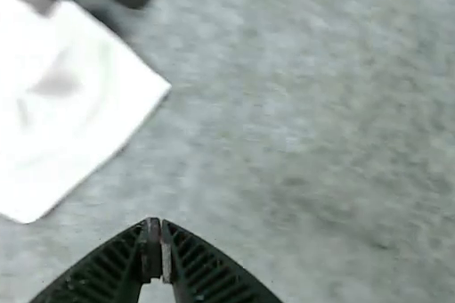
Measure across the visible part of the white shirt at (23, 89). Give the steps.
Actual size: about 10.1 cm
Edge pixels: (1, 214), (37, 12)
Size in the image = sqrt((37 - 1)^2 + (214 - 12)^2) = 205 px
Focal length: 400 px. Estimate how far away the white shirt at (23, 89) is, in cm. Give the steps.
Distance = focal length * actual size / size in the image = 400 * 10.1 / 205 = 19.7 cm
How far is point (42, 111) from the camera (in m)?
0.200
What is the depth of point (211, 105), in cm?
19.9
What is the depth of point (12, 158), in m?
0.201
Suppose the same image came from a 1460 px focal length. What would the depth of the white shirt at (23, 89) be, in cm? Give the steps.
Distance = focal length * actual size / size in the image = 1460 * 10.1 / 205 = 71.9 cm
